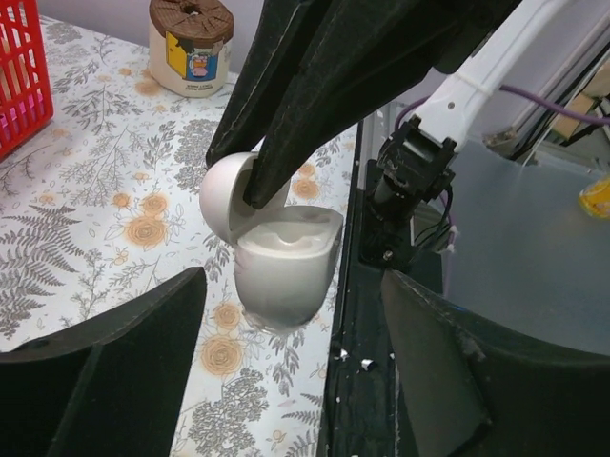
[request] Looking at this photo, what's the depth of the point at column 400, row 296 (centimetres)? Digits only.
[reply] 12.5
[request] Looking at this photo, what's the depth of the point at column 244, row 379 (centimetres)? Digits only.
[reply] 36.1
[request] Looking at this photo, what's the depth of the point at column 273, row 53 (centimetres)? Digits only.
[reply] 8.9
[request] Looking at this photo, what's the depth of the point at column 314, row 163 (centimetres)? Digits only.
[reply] 57.0
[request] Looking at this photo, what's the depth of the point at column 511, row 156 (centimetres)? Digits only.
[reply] 70.4
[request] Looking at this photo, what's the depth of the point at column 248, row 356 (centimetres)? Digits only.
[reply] 37.6
